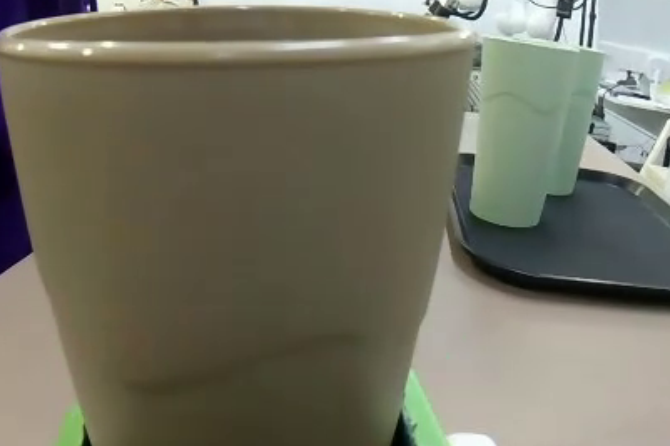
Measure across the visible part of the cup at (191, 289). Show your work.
Physical size ≈ 5.7 cm
Edges: (45, 289), (431, 289)
Size in the image = 431 − 45 = 386 px
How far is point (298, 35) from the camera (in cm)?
11.2
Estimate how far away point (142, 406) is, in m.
0.081
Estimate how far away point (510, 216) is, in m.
0.478
